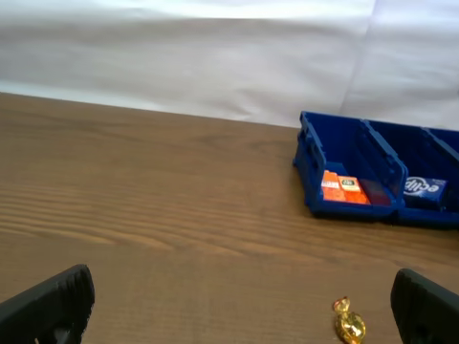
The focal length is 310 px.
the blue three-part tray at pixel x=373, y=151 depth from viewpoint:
16.5 inches
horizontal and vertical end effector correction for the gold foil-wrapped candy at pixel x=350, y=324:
right: 3.6 inches / down: 6.2 inches
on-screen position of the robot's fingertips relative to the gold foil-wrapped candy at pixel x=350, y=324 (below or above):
above
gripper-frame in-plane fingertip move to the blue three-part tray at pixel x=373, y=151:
right: 6.5 inches / down: 3.4 inches
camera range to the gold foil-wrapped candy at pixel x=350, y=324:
10.4 inches
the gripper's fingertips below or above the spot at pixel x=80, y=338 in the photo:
above
